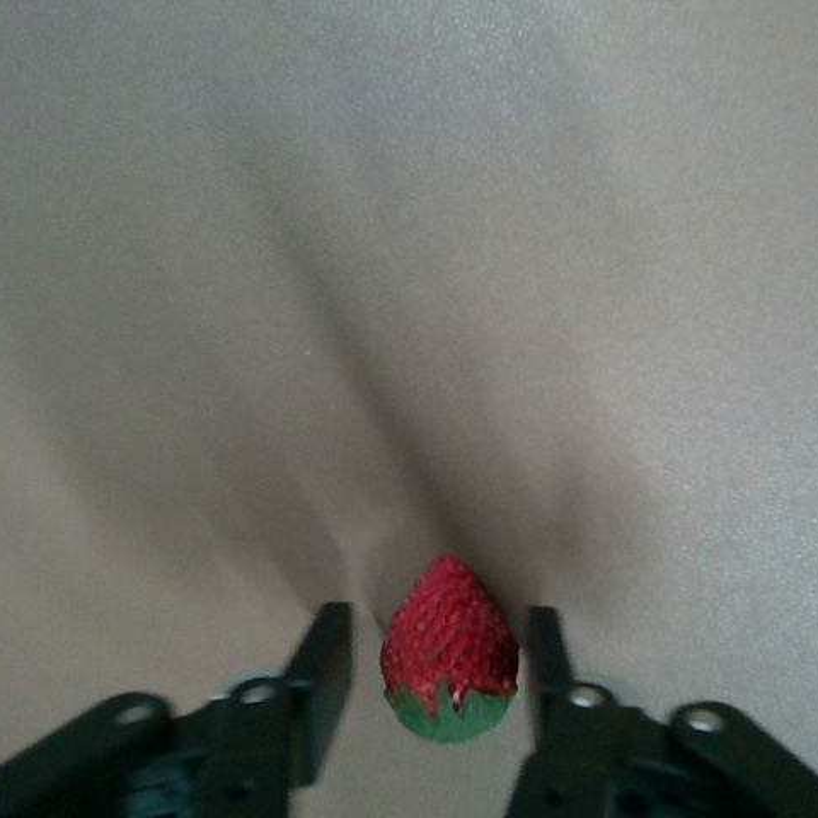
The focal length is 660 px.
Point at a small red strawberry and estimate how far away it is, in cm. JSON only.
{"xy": [449, 656], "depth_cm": 13.6}
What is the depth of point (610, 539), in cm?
15.2
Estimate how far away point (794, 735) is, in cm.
15.4
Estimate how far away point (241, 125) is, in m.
0.148
